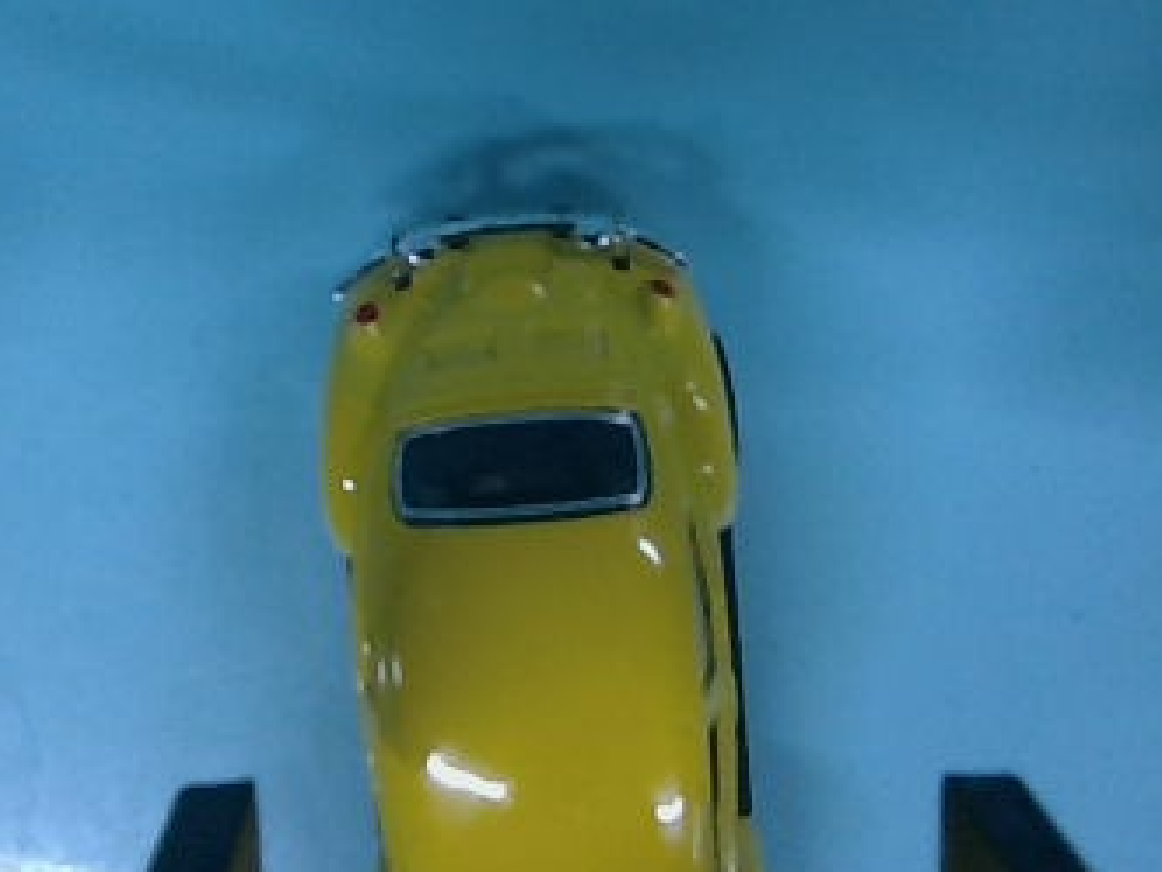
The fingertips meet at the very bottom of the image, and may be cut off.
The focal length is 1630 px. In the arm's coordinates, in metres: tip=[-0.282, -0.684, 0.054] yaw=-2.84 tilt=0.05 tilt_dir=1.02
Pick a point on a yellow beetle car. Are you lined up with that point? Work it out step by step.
Yellow beetle car: pixel (526, 460)
Going straight down, the gripper lands at: (595, 846)
Offset right in the image ≈ -0.006 m
Offset up in the image ≈ 0.038 m
Image right, in the arm's axes = (cos(yaw), sin(yaw)) = (cos(-2.84), sin(-2.84)) = (-0.955, -0.297)
Image up, in the arm's axes = (-sin(yaw), cos(yaw)) = (0.297, -0.955)
Move = offset right × image right + offset up × image up = -0.006 × (-0.955, -0.297) + 0.038 × (0.297, -0.955) = (0.017, -0.035) m
Goal = tip + move = (-0.282, -0.684) + (0.017, -0.035) = (-0.265, -0.719) m
Distance to move = √(0.017² + (-0.035)²) = 0.039 m
Lined up (within 0.02 m)? 0.039 ≥ 0.02, so no
